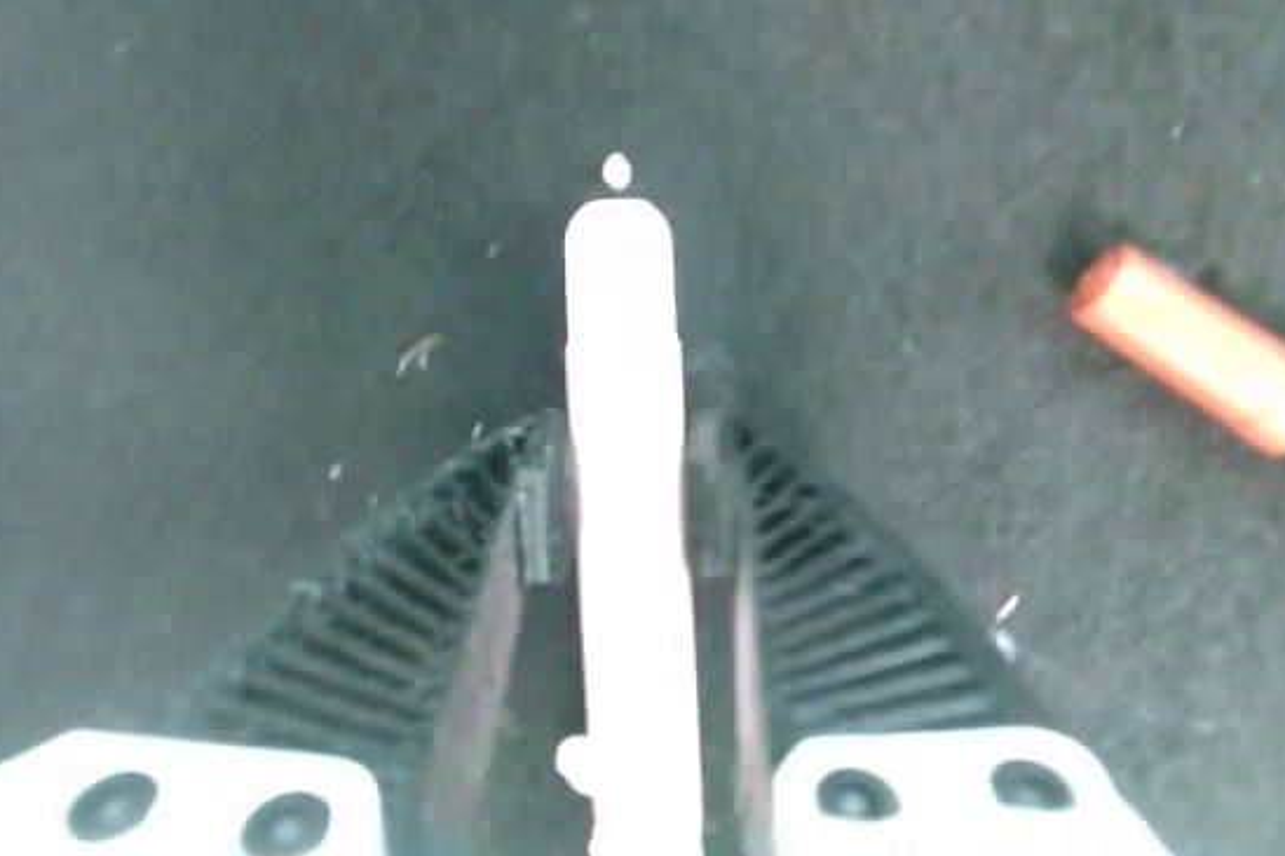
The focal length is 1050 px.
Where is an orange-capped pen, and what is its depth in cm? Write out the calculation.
Location: (1260, 383)
Endpoints: (1211, 413), (1263, 327)
Size in the image = √((1263 - 1211)² + (413 - 327)²) = 100 px
Physical size ≈ 1.1 cm
Depth = focal length · physical size / size in the image = 1050 · 1.1 / 100 = 11.6 cm
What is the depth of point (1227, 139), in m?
0.117
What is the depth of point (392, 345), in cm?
12.9
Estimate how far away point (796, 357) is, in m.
0.124
